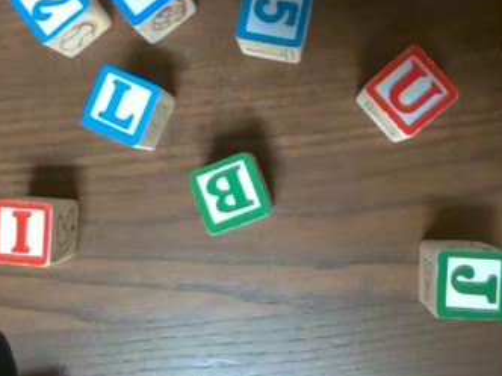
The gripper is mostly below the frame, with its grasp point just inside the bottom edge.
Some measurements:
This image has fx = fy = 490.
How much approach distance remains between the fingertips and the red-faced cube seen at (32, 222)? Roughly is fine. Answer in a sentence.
In the gripper's forward direction, the gap from the tips to the red-faced cube seen at (32, 222) measures 13 cm.
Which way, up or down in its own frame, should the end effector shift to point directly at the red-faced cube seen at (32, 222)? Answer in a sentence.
For pointing at the red-faced cube seen at (32, 222), the required vertical shift in the gripper's own frame is down.
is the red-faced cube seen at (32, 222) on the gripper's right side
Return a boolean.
False
